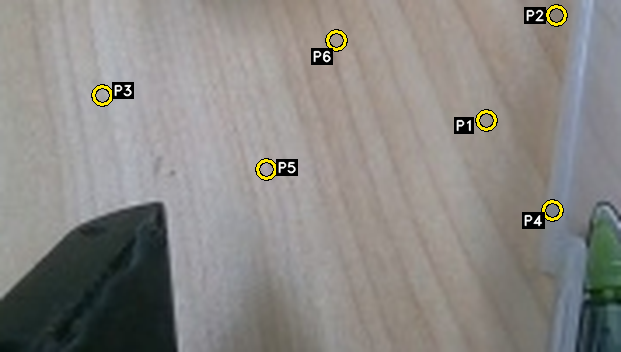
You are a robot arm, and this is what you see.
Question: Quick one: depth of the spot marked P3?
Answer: About 13 cm.

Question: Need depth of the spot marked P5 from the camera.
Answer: About 12 cm.

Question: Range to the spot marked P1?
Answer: About 12 cm.

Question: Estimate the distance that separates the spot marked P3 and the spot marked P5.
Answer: About 3 cm.

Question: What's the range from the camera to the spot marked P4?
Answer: About 11 cm.

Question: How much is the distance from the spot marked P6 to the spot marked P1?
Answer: About 3 cm.

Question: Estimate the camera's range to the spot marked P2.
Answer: About 13 cm.

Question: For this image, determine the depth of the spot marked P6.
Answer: About 13 cm.

